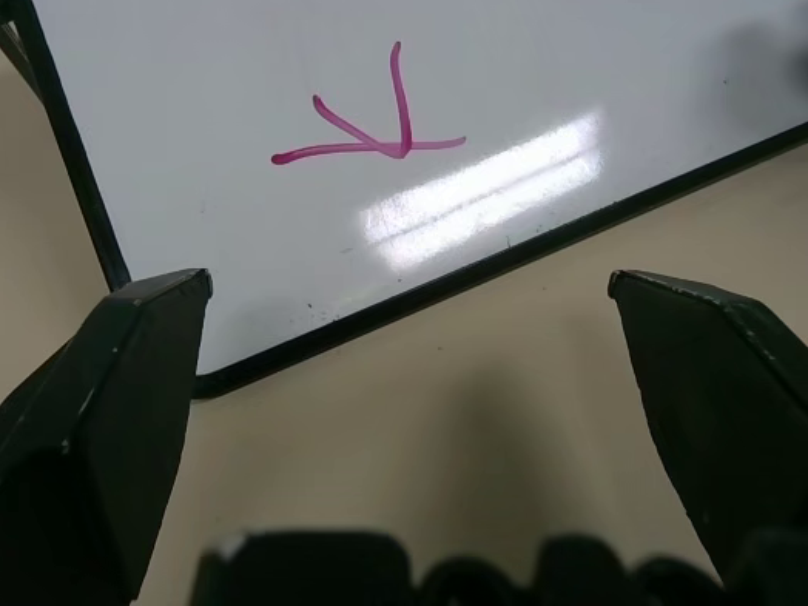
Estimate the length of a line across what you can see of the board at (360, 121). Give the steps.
Physical size: about 20.0 cm
Endpoints: (76, 121), (807, 121)
Apparent size = 807 - 76 = 731 px
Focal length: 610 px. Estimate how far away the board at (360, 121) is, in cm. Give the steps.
Distance from the camera = focal length * physical size / apparent size = 610 * 20.0 / 731 = 16.7 cm
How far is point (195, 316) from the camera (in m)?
0.096
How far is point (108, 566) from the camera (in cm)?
6.6
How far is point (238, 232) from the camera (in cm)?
14.0
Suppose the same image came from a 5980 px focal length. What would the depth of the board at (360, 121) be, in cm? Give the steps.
Distance from the camera = focal length * physical size / apparent size = 5980 * 20.0 / 731 = 163.6 cm
